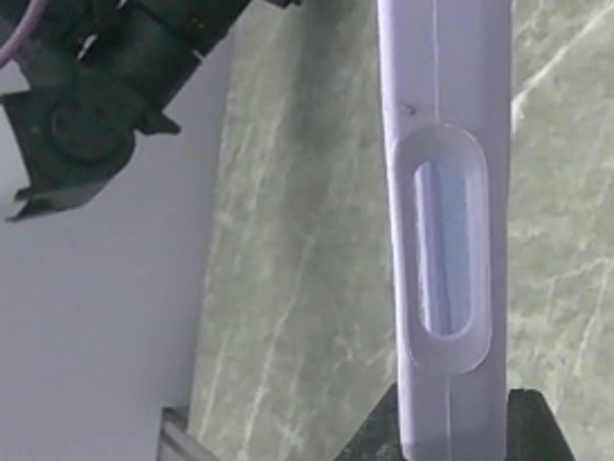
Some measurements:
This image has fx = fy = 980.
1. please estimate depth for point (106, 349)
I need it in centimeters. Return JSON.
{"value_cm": 83.7}
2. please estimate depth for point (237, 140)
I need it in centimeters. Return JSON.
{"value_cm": 78.1}
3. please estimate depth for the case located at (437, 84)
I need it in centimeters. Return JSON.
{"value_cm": 9.4}
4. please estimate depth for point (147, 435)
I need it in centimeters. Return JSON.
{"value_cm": 86.0}
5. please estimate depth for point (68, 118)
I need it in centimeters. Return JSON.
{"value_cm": 57.0}
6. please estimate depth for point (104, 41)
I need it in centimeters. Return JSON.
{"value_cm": 60.5}
